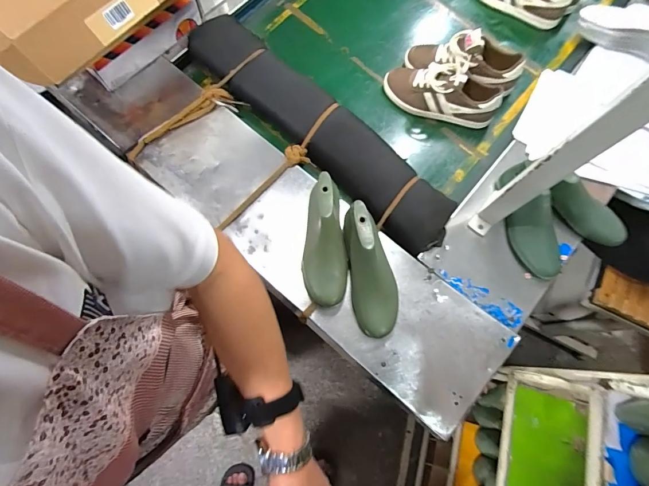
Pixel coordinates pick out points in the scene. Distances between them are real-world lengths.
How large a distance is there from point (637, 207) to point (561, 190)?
245 mm

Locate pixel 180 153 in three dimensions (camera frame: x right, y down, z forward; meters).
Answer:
(-0.323, -0.201, 0.788)

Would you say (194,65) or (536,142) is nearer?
(536,142)

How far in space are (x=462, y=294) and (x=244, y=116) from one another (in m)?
0.64

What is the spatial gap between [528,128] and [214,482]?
4.702ft

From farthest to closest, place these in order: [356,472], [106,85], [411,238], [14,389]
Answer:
[356,472], [106,85], [411,238], [14,389]

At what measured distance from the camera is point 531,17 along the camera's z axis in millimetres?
917

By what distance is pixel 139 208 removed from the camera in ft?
0.81

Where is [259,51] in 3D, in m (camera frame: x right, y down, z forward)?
(-0.150, -0.441, 0.808)

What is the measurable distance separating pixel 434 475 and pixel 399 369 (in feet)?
1.92

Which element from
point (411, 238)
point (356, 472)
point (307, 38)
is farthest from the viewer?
point (356, 472)

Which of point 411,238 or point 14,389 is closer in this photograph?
point 14,389

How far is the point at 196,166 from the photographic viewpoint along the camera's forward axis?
2.565ft

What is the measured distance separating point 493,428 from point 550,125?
72.0 centimetres

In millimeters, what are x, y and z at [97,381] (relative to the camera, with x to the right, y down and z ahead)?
(-153, 94, 236)

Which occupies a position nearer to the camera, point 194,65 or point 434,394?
point 434,394

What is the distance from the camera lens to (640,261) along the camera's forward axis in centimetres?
85.8

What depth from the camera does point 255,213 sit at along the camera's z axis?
2.445ft

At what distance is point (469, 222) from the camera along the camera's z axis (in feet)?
2.44

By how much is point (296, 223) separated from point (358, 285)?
0.20 meters

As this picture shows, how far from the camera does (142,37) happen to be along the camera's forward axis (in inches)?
30.50

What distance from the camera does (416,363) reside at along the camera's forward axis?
66.0cm

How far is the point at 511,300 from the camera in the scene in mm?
704
